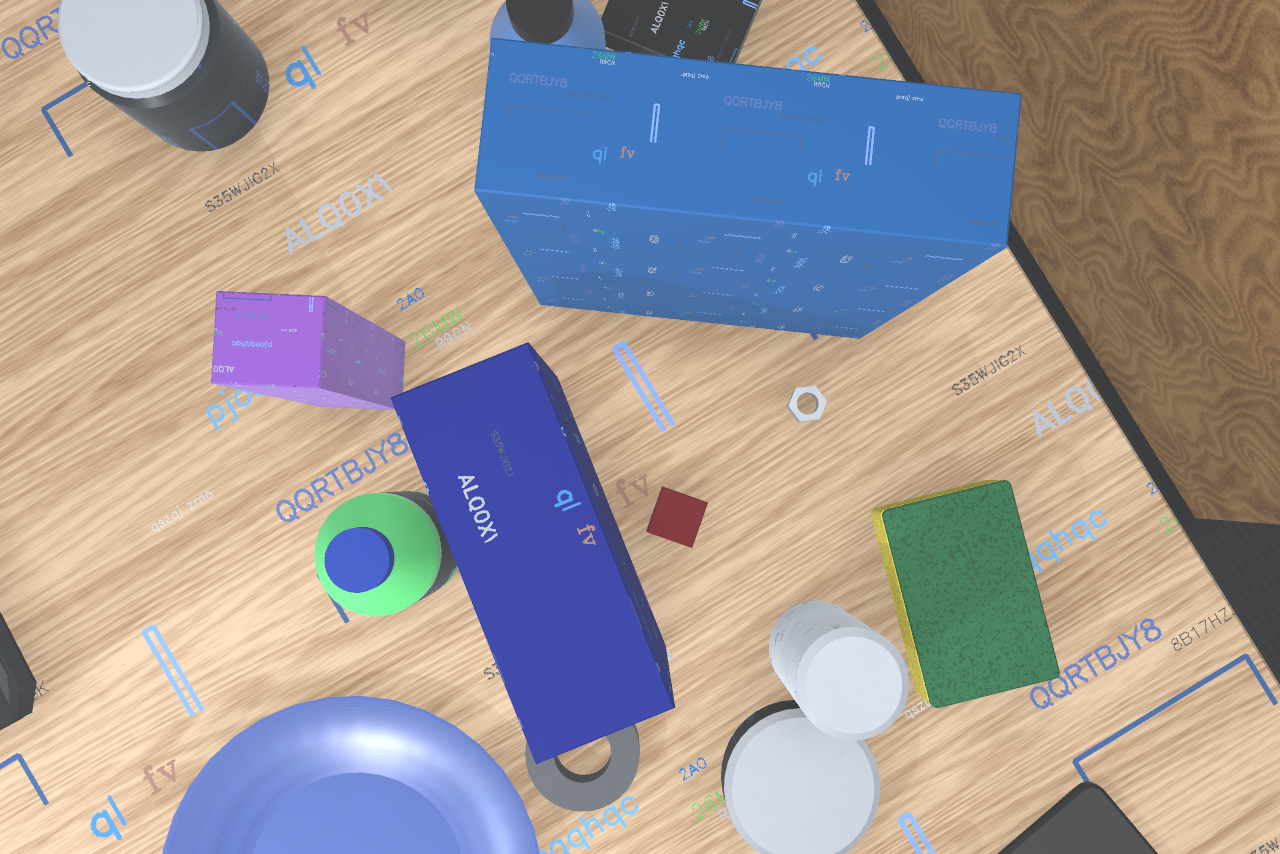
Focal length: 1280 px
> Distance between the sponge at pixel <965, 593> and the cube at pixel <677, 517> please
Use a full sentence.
A straight line from the sponge at pixel <965, 593> to the cube at pixel <677, 517> would be 161 mm long.
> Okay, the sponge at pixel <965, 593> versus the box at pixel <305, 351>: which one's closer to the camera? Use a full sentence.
Out of the sponge at pixel <965, 593> and the box at pixel <305, 351>, closest to the camera is the box.
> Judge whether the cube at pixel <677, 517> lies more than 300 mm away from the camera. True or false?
true
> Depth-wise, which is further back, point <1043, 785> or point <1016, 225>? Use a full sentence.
Of the pair point <1043, 785> and point <1016, 225>, the one farther out is point <1016, 225>.
